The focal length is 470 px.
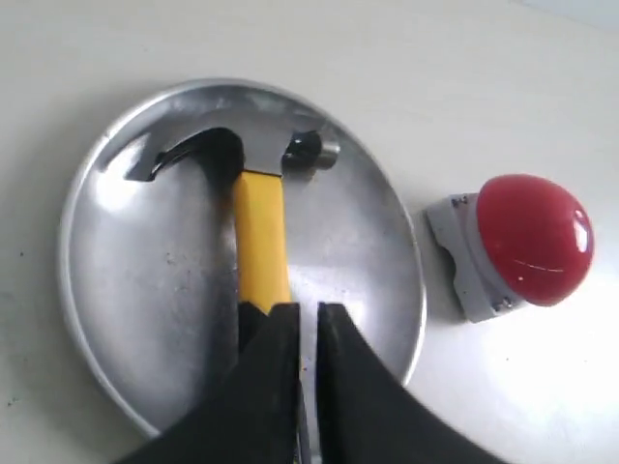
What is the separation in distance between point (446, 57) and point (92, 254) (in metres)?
0.353

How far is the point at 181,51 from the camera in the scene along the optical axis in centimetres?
28.0

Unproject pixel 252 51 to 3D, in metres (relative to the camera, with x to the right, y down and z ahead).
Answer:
(-0.036, -0.103, 0.311)

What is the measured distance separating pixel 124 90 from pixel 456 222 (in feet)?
0.695

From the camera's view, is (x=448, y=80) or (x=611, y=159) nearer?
(x=448, y=80)

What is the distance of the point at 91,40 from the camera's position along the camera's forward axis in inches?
9.87

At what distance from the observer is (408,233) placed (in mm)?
299

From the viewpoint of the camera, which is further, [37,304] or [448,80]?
[448,80]

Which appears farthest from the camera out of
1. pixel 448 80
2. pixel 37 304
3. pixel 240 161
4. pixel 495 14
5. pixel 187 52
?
pixel 495 14

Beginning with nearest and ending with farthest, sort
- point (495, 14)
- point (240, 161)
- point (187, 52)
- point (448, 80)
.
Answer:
point (240, 161) → point (187, 52) → point (448, 80) → point (495, 14)

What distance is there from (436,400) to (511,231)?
0.770 feet

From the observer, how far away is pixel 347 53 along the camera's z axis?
363 mm

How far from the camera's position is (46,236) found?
209 millimetres

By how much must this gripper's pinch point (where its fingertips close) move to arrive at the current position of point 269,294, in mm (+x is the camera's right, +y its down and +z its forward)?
(-19, 6, 97)

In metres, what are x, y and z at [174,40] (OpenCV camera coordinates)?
(-0.078, -0.100, 0.280)

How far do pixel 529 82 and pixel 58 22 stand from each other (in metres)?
0.433

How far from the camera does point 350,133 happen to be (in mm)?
305

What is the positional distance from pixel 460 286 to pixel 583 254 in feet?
0.242

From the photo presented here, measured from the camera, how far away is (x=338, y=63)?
0.353 m

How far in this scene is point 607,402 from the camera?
0.374 m

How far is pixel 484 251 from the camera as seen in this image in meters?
0.295

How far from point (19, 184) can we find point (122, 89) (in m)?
0.072

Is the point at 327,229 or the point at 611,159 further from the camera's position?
the point at 611,159

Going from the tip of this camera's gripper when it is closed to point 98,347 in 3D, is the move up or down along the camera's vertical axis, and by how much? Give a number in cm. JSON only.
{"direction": "down", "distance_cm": 2.5}

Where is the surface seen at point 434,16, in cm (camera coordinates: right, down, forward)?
(11.8, -18.1, 44.8)

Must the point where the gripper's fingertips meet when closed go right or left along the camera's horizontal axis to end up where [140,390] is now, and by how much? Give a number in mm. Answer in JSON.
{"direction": "left", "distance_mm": 28}

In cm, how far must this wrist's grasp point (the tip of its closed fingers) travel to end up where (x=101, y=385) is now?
12.7
